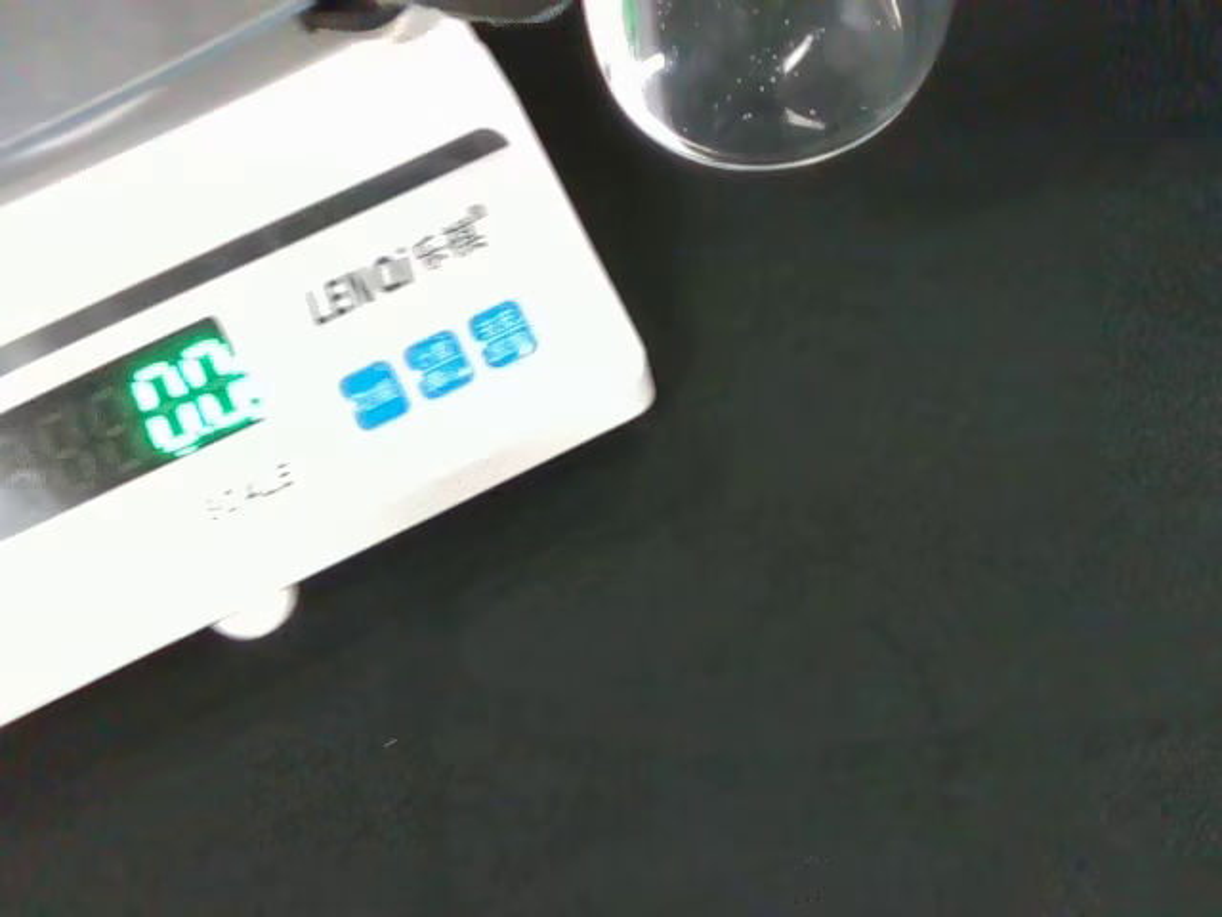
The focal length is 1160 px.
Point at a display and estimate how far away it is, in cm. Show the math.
Location: (176, 396)
Edge pixels: (87, 375), (135, 479)
Size in the image = √((135 - 87)² + (479 - 375)²) = 115 px
Real size ≈ 2.5 cm
Depth = focal length × real size / size in the image = 1160 × 2.5 / 115 = 25.2 cm
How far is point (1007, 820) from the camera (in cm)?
25.9
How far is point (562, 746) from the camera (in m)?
0.27
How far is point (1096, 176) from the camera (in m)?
0.28
